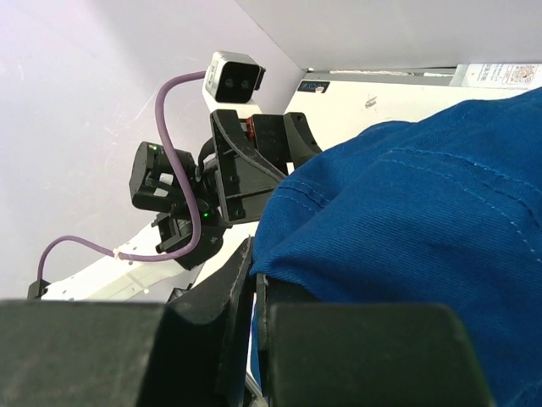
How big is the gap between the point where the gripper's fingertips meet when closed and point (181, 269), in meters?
0.307

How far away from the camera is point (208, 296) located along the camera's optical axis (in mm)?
83

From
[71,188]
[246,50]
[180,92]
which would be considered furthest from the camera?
[246,50]

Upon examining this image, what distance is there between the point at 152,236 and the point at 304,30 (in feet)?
2.083

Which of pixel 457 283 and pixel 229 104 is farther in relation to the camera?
pixel 229 104

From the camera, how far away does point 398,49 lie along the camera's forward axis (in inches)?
27.23

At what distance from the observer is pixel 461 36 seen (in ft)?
1.890

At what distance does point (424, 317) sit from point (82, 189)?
82.1cm

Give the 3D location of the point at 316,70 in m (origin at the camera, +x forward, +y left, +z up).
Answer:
(0.938, -0.128, 0.391)

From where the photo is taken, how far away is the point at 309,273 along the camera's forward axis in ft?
0.303

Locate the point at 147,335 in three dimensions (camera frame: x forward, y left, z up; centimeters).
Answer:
(3.2, 1.2, -1.2)

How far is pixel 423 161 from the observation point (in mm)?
105

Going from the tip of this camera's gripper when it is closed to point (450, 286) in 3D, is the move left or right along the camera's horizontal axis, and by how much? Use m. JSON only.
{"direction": "right", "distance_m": 0.056}

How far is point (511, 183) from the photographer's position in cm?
9.2

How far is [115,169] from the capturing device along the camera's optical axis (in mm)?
759

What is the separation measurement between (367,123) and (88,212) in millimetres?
660

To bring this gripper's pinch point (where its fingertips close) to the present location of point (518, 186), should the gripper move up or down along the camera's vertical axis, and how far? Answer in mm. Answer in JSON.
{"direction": "up", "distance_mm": 23}

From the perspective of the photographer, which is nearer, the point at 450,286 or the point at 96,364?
the point at 96,364

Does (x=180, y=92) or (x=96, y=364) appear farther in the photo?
(x=180, y=92)

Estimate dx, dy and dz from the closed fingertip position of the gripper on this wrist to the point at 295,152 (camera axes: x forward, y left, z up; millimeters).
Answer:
(184, -30, 73)

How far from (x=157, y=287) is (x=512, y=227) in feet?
3.159

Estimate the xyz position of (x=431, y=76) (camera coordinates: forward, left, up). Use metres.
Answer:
(0.685, -0.334, 0.274)

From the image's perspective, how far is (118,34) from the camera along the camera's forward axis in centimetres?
67.6

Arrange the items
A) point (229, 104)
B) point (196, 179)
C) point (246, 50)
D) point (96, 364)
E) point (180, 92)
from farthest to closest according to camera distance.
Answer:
point (246, 50) > point (180, 92) > point (196, 179) > point (229, 104) > point (96, 364)

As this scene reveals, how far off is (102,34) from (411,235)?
77.2 cm

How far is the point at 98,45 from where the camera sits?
26.05 inches

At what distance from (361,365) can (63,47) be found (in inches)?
31.14
